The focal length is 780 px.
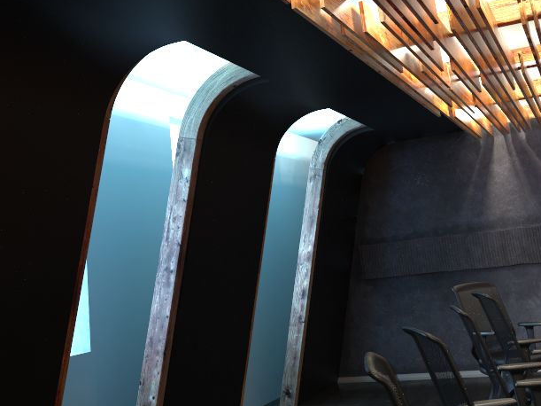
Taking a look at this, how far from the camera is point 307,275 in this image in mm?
9501

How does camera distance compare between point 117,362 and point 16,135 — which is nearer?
point 16,135

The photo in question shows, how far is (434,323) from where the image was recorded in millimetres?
10575

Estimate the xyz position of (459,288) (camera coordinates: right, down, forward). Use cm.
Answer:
(182, 80, 784)

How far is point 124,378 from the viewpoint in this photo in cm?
721

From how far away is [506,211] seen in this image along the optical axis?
404 inches

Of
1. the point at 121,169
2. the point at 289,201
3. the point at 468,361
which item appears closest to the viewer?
the point at 121,169

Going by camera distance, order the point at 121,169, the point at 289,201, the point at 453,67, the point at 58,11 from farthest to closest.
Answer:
the point at 289,201, the point at 121,169, the point at 453,67, the point at 58,11

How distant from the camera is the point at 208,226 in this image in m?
6.78

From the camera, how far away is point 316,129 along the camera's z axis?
12.1 m

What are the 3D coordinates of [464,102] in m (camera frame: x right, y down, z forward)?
(1.88, -0.97, 7.51)

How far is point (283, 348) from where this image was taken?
422 inches

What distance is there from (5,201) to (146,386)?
2574mm

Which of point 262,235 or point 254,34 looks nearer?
point 254,34

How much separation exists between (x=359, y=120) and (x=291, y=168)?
3.43 metres

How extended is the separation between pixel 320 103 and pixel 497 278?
4180 millimetres

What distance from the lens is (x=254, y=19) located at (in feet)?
15.2

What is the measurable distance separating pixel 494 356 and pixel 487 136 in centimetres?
371

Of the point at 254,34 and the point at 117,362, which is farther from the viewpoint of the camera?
the point at 117,362

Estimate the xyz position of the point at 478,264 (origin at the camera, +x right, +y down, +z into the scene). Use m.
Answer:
(2.67, 0.76, 10.35)

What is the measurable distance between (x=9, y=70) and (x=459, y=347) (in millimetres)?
7757

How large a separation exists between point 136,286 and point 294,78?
262 cm

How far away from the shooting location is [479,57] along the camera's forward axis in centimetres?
608
